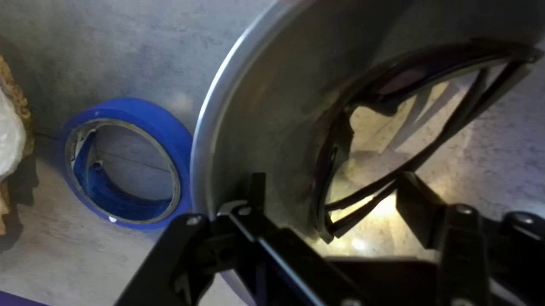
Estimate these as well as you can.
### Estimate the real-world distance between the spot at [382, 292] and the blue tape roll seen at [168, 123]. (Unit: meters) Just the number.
0.168

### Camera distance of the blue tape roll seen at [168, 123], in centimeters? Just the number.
20.7

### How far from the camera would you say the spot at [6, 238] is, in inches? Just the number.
12.1

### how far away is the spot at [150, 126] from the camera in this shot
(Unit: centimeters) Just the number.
19.5

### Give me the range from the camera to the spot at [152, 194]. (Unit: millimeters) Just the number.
250

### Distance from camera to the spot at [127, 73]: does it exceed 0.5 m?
Nope.

